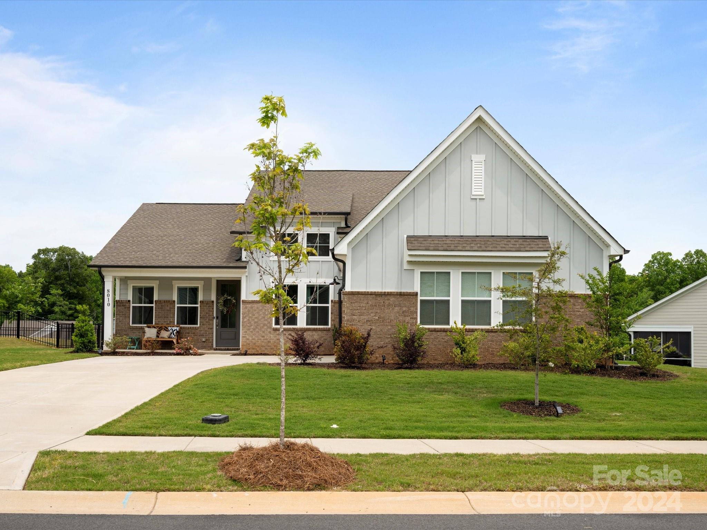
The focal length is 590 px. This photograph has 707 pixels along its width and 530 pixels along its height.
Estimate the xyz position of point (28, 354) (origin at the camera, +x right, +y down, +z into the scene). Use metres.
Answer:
(-11.58, 3.21, 21.09)

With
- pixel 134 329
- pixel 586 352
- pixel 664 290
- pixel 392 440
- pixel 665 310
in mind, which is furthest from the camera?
pixel 664 290

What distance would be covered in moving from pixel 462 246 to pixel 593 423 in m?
8.57

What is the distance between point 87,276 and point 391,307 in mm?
49308

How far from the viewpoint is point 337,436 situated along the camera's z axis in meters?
9.30

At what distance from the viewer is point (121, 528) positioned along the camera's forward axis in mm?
5547

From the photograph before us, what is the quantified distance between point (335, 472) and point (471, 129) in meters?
15.0

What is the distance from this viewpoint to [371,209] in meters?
22.5

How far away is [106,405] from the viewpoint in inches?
452

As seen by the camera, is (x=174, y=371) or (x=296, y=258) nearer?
(x=296, y=258)

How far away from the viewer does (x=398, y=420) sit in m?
10.8

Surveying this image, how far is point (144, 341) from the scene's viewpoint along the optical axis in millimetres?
22172

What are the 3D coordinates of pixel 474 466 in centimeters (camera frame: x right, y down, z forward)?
(156, 260, 764)

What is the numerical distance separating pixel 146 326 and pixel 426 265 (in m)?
11.3

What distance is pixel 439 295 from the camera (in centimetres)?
1920

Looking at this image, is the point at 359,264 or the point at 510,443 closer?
the point at 510,443

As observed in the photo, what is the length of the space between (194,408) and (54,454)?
3.62m

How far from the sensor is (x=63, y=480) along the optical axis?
6.69 metres

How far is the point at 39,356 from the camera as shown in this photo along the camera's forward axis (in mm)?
20438

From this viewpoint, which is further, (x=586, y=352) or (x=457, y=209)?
(x=457, y=209)

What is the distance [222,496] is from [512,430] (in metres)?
5.70

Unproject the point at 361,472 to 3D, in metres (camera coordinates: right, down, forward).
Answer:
(0.10, 2.54, 7.23)

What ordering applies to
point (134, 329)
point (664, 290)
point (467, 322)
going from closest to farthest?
point (467, 322) < point (134, 329) < point (664, 290)
